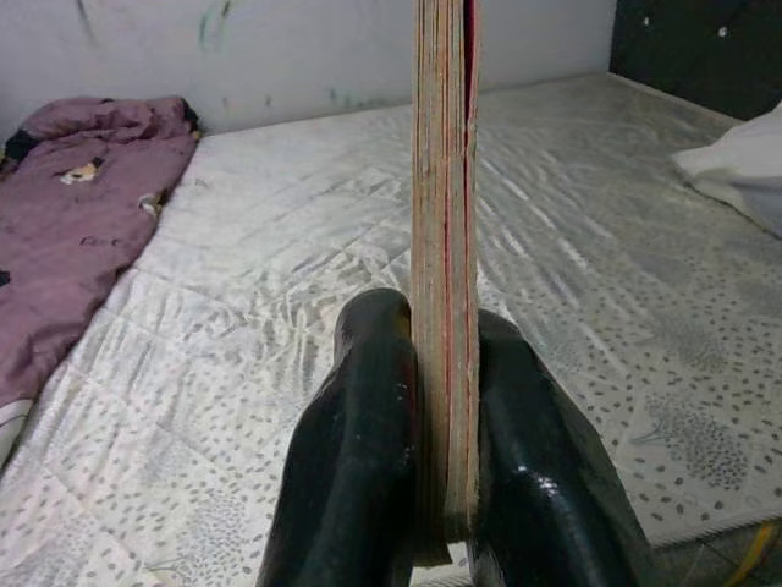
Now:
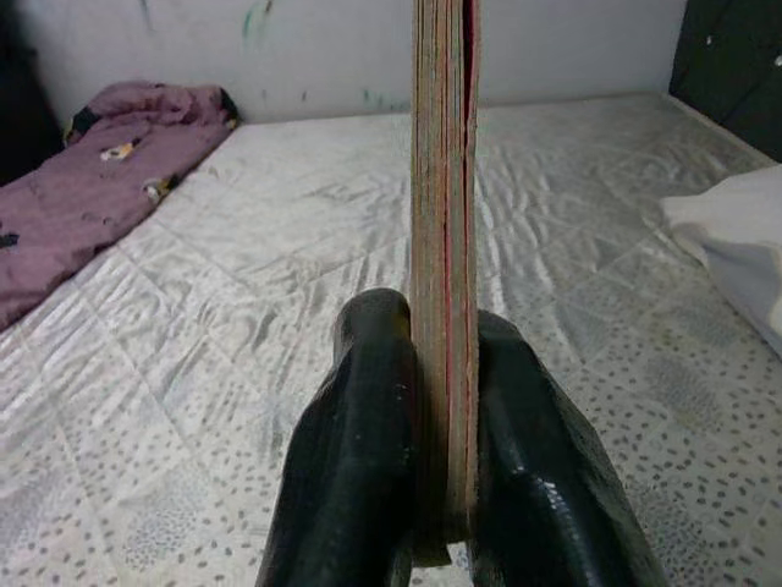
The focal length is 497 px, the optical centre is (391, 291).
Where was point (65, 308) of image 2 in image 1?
[116, 336]
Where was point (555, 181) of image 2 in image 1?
[558, 154]
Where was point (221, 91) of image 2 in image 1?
[183, 101]
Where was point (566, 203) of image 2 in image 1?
[580, 171]
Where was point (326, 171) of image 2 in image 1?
[329, 169]
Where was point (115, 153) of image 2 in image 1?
[77, 175]
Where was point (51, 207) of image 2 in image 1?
[33, 237]
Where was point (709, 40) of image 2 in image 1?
[646, 22]
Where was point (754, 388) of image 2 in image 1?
out of view
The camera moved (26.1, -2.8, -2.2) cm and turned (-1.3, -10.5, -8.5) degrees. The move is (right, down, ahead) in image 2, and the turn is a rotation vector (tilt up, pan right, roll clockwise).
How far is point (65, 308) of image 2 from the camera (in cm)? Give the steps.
In image 1: (116, 336)
Lens distortion: small
Corrected for the turn = (116, 336) rotated by (1.3, 10.5, 8.5) degrees = (223, 290)
Shift in x = 223 − 65 = 158 px
Pixels from centre = 223 − 391 = -168 px
Depth = (focal length × move right − pixels from centre × move ahead) / shift = (497 × 26.1 − (-168) × (-2.2)) / 158 = (12971.7 − 369.6) / 158 = 12602.1 / 158 = 79.8 cm
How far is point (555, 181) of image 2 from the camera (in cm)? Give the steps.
In image 1: (558, 154)
Lens distortion: small
Corrected for the turn = (558, 154) rotated by (1.3, 10.5, 8.5) degrees = (690, 165)
Shift in x = 690 − 555 = 135 px
Pixels from centre = 690 − 391 = 299 px
Depth = (focal length × move right − pixels from centre × move ahead) / shift = (497 × 26.1 − 299 × (-2.2)) / 135 = (12971.7 − (-657.8)) / 135 = 13629.5 / 135 = 101.0 cm
